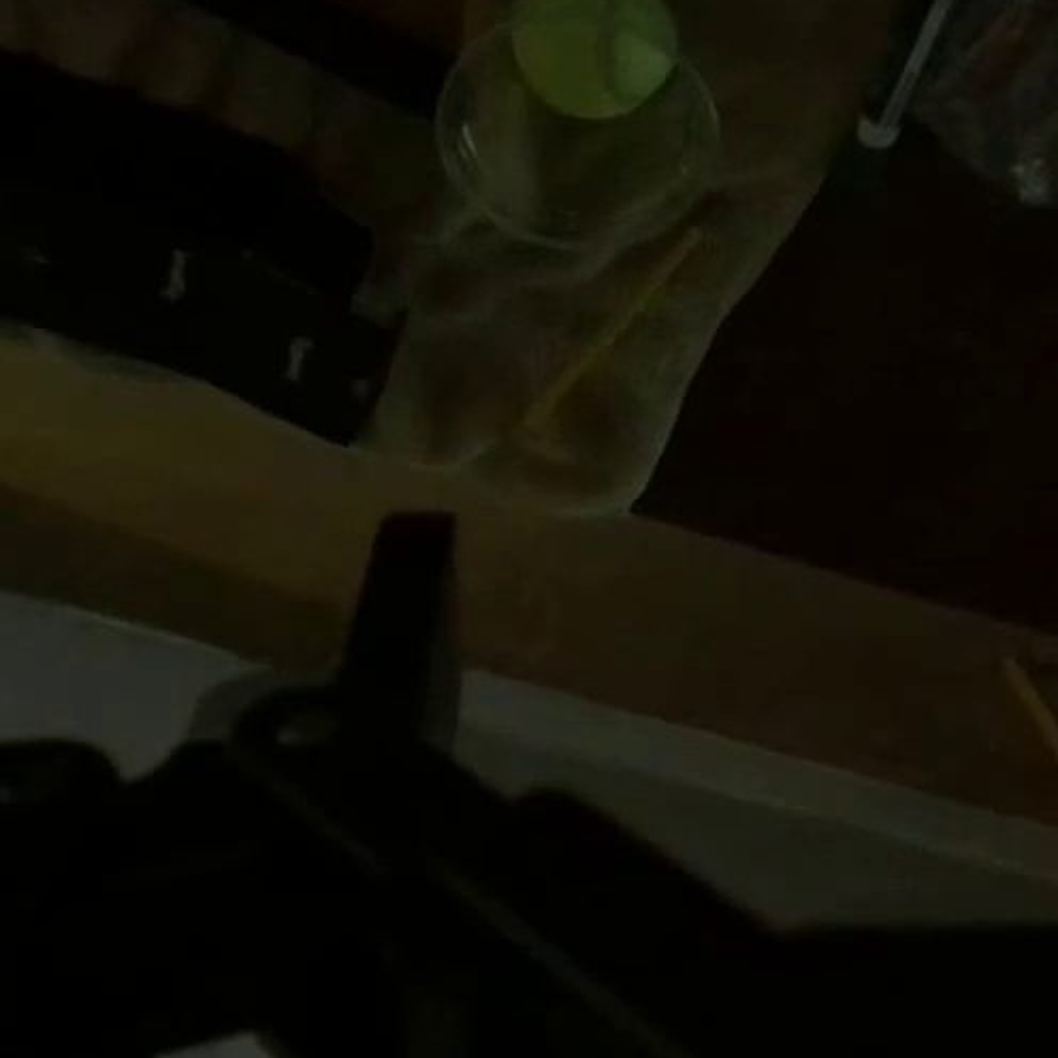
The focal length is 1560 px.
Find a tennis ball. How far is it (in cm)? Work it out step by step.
Position in the image: (594, 22)
Opposite edges: (520, 74), (663, 2)
Size in the image = sqrt((663 - 520)^2 + (74 - 2)^2) = 160 px
Physical size: about 5.8 cm
Distance from the camera = focal length * physical size / size in the image = 1560 * 5.8 / 160 = 56.5 cm
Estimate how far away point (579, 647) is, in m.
2.004
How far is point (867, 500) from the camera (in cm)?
79.6
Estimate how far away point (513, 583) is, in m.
1.936
